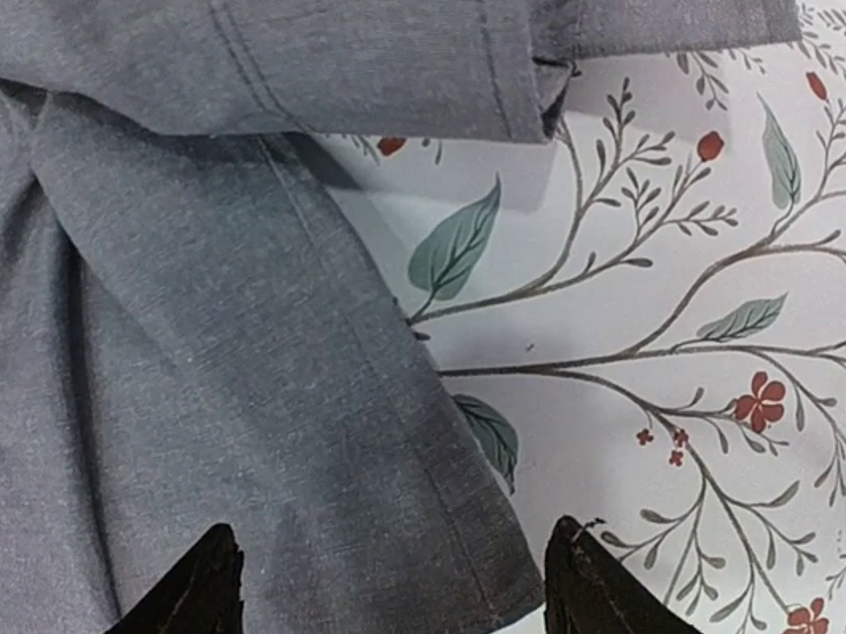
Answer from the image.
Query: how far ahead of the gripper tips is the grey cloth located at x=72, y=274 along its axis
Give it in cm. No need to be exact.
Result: around 6 cm
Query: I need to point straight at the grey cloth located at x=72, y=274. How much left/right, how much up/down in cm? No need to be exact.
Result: left 9 cm, then up 3 cm
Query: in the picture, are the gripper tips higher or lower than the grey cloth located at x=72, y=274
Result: lower
